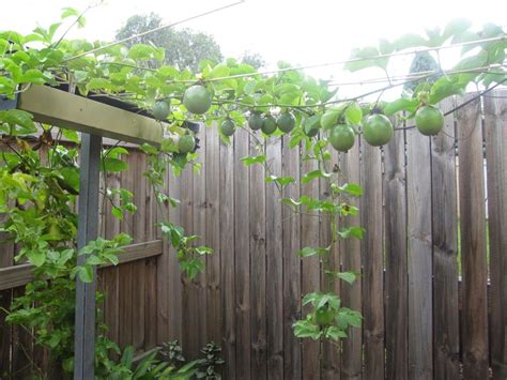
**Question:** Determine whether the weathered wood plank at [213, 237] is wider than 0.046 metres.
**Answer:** Yes

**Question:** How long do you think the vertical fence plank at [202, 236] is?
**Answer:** 1.61 metres

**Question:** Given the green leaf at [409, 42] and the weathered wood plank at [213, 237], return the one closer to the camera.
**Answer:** The green leaf

